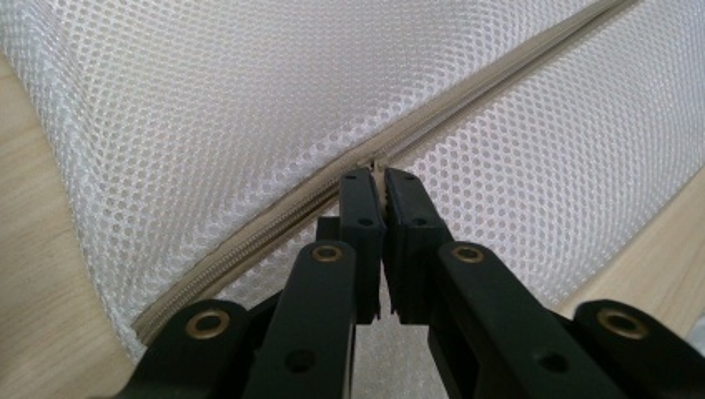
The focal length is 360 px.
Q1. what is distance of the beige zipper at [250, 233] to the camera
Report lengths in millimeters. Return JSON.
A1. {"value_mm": 111}

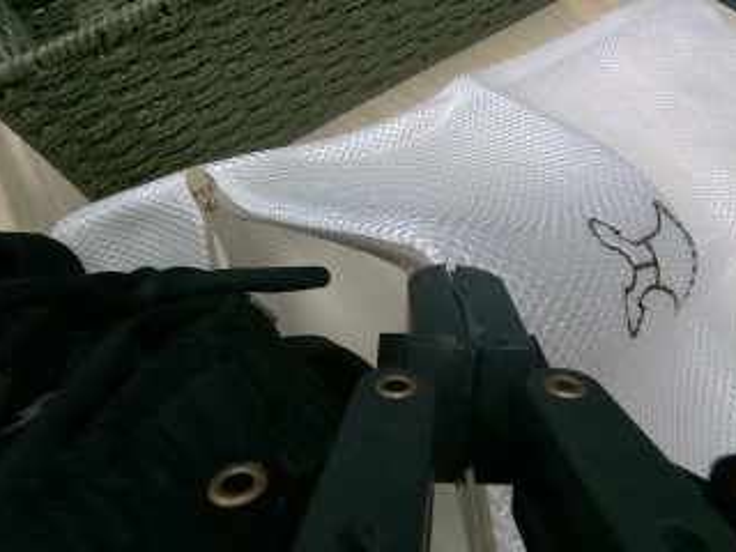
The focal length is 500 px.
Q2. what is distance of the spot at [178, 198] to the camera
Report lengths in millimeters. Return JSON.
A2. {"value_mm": 217}

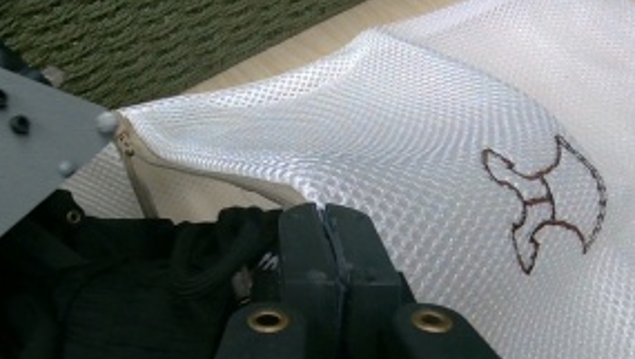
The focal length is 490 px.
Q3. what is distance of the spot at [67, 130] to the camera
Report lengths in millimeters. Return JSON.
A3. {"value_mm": 111}

